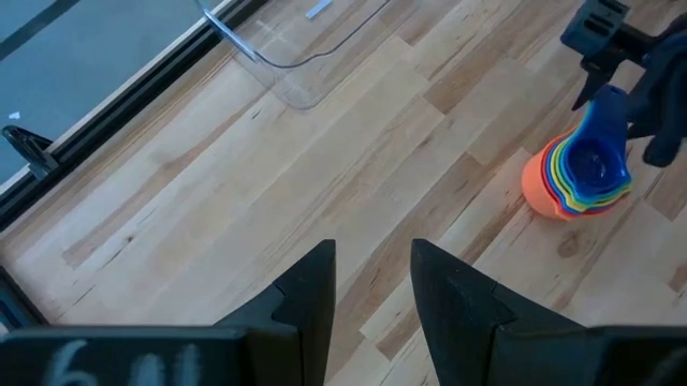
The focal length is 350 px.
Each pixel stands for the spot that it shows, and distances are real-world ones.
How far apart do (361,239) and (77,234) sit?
0.318 metres

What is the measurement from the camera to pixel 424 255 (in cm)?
9.3

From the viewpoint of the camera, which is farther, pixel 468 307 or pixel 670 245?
pixel 670 245

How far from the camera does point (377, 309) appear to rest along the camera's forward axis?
366 millimetres

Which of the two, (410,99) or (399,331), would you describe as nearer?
(399,331)

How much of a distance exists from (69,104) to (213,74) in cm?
133.0

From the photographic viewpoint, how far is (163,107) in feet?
1.379

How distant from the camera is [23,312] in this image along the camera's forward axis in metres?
0.351

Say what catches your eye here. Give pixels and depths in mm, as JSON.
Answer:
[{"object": "cups", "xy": [574, 176], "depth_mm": 323}, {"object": "basket", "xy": [290, 43], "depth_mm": 439}]

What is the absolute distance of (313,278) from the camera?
0.253 feet

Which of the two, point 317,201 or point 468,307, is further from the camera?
point 317,201

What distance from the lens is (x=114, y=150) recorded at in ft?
1.341

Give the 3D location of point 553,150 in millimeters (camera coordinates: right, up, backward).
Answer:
(204, 44, -340)

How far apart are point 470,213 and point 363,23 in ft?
0.904

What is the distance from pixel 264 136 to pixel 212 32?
0.150 meters

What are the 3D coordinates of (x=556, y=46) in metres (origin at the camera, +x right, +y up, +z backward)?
(0.267, 0.189, -0.436)

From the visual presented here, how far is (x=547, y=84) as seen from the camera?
424 millimetres

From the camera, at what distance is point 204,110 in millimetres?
419
